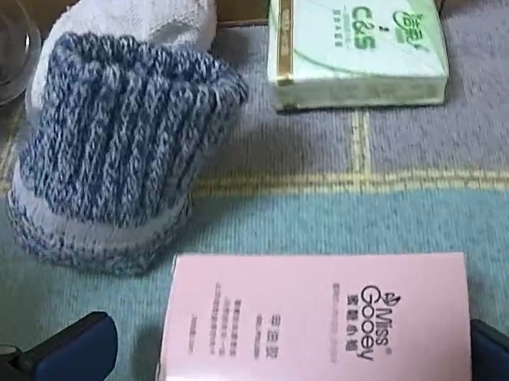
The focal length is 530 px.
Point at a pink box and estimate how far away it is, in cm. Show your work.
Location: (304, 327)
Endpoints: (163, 329), (469, 329)
Apparent size = 469 - 163 = 306 px
Actual size ≈ 7.5 cm
Depth = focal length · actual size / apparent size = 530 · 7.5 / 306 = 13.0 cm
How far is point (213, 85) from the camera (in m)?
0.132
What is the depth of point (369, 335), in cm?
12.1
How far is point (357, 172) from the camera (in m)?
0.180
